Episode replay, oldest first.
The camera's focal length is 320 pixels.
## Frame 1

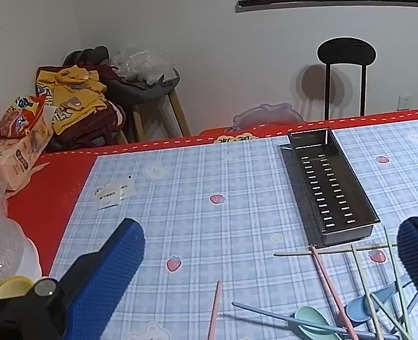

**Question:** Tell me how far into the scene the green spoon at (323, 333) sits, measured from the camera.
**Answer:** 35.3 cm.

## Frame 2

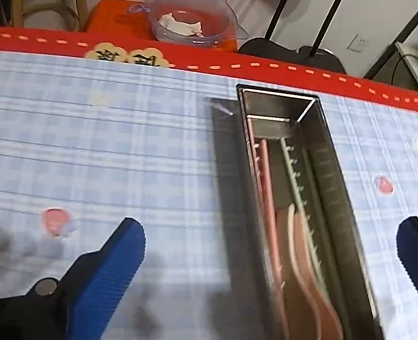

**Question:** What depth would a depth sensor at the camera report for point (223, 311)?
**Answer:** 24.3 cm.

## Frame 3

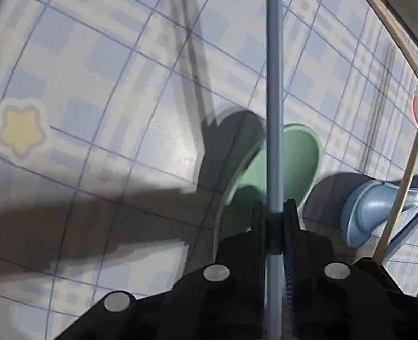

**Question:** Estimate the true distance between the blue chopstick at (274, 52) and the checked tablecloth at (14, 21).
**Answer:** 8.3 cm.

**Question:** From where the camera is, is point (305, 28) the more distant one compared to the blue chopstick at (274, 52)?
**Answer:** Yes.

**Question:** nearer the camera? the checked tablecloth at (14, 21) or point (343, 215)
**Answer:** The checked tablecloth at (14, 21).

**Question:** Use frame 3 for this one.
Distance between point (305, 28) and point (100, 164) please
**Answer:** 10.1 cm.

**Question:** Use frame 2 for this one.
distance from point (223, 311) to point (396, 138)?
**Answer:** 33.5 cm.

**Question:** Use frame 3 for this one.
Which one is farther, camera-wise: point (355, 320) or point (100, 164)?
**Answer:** Point (100, 164).

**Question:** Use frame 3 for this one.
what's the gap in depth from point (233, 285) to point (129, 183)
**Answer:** 2.4 cm.

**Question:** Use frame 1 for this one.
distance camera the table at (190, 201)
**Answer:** 61.4 cm.

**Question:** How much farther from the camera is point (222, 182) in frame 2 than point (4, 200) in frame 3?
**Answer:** 21.5 cm.

